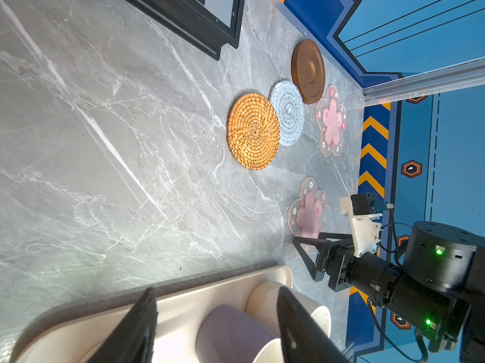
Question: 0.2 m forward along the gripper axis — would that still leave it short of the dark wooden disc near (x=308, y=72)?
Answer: yes

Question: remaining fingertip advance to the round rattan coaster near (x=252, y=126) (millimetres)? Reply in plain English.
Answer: The fingertips would come level with the round rattan coaster near (x=252, y=126) after a forward move of 250 mm.

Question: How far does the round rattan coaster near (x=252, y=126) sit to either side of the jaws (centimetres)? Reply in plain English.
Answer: The horizontal offset in the image from the tool tip to the round rattan coaster near (x=252, y=126) is 5.7 cm to the right.

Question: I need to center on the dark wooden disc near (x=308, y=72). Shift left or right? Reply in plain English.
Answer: Relative to the gripper, the dark wooden disc near (x=308, y=72) is on the right.

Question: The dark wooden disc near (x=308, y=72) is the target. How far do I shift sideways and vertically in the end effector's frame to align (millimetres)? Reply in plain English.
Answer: To line the gripper up with the dark wooden disc near (x=308, y=72) in its own frame, it should move 183 mm to the right and 84 mm up.

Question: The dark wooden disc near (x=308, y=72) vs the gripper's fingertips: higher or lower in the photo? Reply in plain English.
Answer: In the photo, the dark wooden disc near (x=308, y=72) appears higher than the gripper's fingertips.

